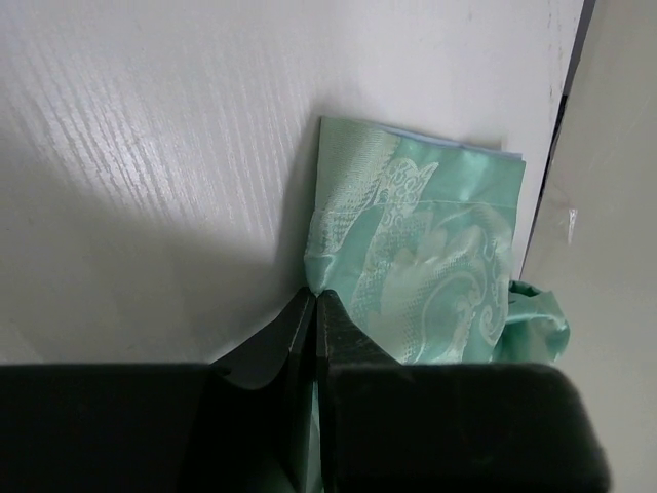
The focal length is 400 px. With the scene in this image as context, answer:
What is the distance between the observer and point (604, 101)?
0.341 meters

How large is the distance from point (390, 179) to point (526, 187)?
228 millimetres

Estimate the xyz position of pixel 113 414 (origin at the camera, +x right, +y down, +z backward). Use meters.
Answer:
(-0.017, 0.013, -0.031)

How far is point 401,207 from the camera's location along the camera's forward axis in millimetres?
175

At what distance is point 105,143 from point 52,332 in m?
0.044

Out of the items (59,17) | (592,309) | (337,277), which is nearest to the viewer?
(59,17)

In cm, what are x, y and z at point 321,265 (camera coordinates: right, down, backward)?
(-0.3, 0.5, -14.4)

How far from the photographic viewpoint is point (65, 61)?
0.244ft

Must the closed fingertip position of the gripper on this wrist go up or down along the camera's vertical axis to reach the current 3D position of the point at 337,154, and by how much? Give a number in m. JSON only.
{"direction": "up", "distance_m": 0.049}

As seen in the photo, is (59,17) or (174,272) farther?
(174,272)

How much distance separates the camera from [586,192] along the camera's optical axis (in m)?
0.389

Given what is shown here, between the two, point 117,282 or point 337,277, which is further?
point 337,277

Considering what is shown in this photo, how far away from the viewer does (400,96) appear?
159 millimetres

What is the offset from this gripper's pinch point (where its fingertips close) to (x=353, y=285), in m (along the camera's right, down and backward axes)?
(0.015, -0.003, -0.014)

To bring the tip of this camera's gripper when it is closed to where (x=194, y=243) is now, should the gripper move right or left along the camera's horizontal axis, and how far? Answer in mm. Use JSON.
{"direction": "left", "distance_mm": 32}

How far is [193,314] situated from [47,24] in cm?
7.6

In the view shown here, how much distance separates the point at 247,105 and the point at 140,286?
5.5cm

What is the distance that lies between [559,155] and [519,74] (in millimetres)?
178

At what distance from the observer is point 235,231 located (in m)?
0.119

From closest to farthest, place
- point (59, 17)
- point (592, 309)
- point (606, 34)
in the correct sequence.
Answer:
point (59, 17), point (606, 34), point (592, 309)

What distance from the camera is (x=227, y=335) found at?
0.132 meters

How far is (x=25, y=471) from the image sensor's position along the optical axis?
29mm

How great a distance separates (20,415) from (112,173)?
0.068 meters

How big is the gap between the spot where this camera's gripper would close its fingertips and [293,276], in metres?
0.011

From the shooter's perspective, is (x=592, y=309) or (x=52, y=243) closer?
(x=52, y=243)

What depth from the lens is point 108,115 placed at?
0.272ft

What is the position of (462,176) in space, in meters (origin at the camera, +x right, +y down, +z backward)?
(0.067, -0.039, -0.205)
